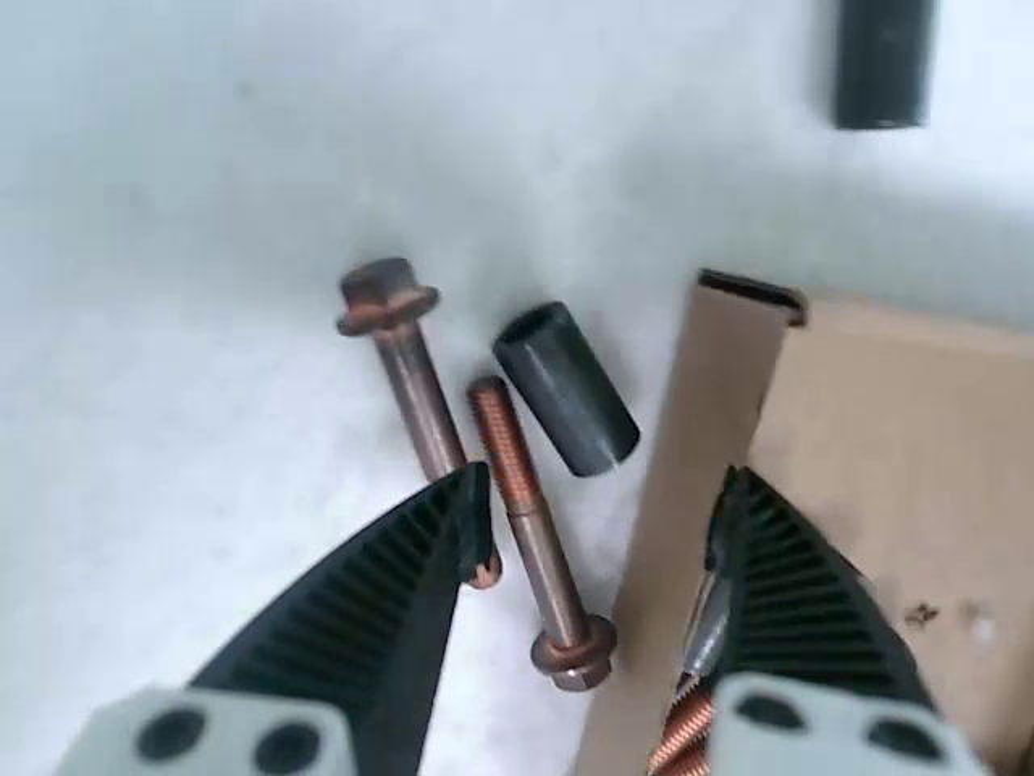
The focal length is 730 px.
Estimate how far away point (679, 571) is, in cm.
15.8
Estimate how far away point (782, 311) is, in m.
0.137
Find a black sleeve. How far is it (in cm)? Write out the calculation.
Location: (566, 390)
Opposite edges: (520, 314), (612, 468)
Apparent size = sqrt((612 - 520)^2 + (468 - 314)^2) = 179 px
Physical size ≈ 3.7 cm
Distance from the camera = focal length * physical size / apparent size = 730 * 3.7 / 179 = 15.1 cm
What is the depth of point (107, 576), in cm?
14.8
